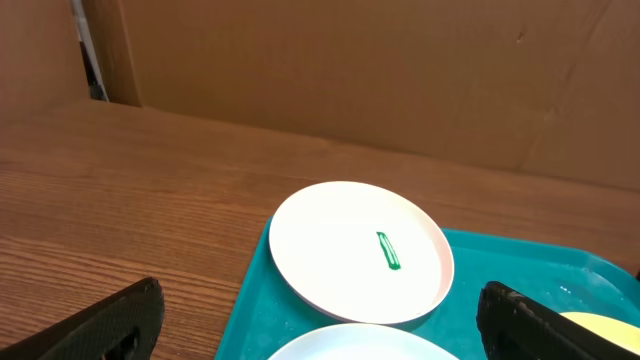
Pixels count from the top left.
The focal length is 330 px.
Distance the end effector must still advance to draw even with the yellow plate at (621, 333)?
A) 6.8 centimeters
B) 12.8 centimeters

B

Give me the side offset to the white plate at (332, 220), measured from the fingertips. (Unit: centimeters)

1.2 centimeters to the right.

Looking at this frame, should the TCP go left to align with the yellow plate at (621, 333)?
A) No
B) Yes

A

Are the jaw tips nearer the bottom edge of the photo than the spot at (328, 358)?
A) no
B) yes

A

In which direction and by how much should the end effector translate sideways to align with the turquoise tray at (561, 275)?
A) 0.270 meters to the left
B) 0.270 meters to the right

B

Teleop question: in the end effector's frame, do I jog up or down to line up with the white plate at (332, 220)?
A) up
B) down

B

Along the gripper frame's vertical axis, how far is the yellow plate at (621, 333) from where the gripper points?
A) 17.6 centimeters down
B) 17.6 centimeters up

A

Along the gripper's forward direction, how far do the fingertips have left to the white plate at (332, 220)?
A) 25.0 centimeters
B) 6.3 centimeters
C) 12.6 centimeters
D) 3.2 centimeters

A

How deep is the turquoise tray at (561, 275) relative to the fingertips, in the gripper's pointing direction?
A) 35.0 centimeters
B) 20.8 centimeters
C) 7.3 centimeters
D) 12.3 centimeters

B

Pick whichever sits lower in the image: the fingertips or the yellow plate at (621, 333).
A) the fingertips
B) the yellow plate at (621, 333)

B

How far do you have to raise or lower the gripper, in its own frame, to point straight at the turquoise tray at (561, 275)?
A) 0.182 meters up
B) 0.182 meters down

B

